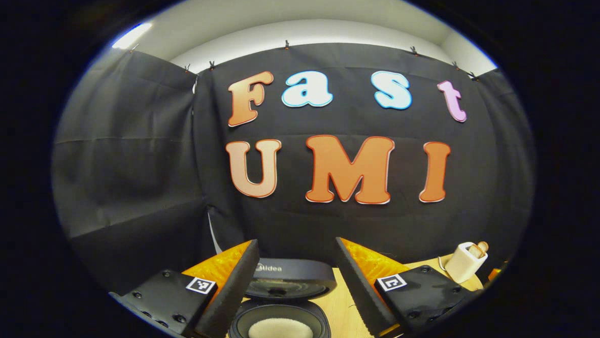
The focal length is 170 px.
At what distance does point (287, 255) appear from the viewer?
2.366 feet

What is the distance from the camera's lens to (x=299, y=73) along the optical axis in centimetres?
64.2

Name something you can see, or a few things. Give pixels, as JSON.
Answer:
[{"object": "rice cooker", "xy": [282, 315]}]

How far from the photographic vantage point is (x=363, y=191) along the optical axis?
23.26 inches

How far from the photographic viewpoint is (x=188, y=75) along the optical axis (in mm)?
736

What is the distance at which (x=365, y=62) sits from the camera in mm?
555

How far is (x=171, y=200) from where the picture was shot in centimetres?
62.5

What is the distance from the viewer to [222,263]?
0.291ft

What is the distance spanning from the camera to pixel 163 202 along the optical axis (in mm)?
575

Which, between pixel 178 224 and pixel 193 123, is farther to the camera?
pixel 193 123

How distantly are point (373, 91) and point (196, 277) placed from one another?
76.5 centimetres

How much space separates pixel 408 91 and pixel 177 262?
4.869 ft

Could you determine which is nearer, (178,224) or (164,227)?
(164,227)

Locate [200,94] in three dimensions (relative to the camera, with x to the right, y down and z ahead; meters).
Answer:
(-0.636, -0.564, 0.811)

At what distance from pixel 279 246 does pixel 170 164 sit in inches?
29.86

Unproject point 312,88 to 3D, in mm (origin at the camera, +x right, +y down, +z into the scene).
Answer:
(58, -398, 629)

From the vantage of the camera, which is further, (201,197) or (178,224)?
(201,197)

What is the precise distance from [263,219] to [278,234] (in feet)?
0.36
